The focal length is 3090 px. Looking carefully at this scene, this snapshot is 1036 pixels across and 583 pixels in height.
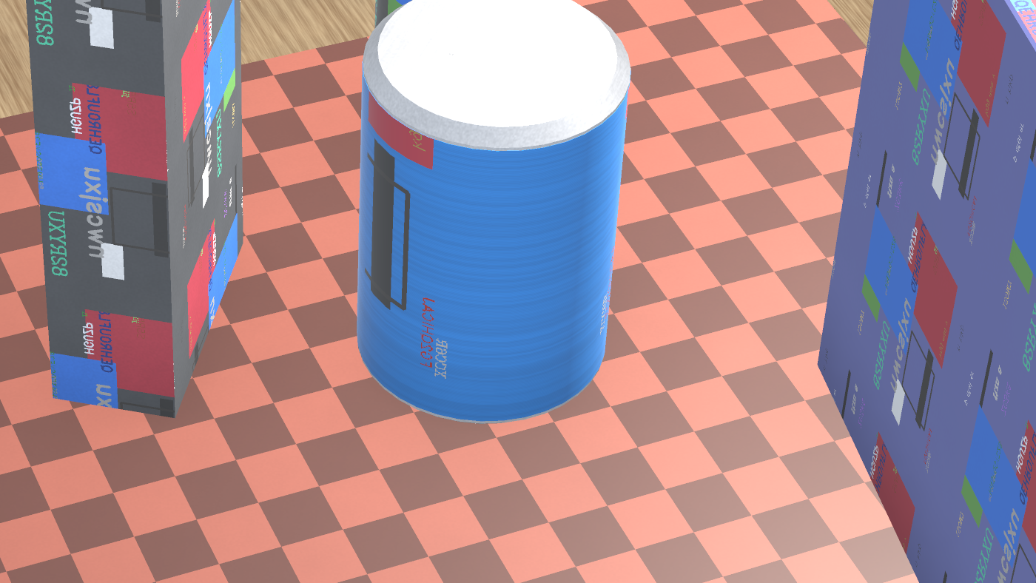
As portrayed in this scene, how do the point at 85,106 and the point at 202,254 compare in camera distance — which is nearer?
the point at 85,106

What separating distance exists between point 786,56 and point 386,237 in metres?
0.226

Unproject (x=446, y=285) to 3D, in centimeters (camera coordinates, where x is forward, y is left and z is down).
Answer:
(86.0, 2.0, -0.2)

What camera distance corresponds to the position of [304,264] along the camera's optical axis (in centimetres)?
94.7

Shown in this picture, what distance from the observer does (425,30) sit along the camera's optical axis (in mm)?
856

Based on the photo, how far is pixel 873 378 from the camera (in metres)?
0.875

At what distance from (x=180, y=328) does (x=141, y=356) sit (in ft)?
0.044

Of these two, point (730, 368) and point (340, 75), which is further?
point (340, 75)

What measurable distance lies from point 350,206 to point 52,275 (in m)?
0.132

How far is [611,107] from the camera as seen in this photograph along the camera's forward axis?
0.840 m

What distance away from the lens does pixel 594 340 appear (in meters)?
0.897

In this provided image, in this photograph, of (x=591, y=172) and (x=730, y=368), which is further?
(x=730, y=368)

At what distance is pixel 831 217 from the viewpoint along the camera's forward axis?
97.7cm

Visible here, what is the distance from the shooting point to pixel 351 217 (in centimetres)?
96.5

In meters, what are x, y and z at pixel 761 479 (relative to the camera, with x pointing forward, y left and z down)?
(0.887, -0.070, 0.054)

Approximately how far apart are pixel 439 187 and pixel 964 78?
0.490 feet

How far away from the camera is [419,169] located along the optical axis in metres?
0.838
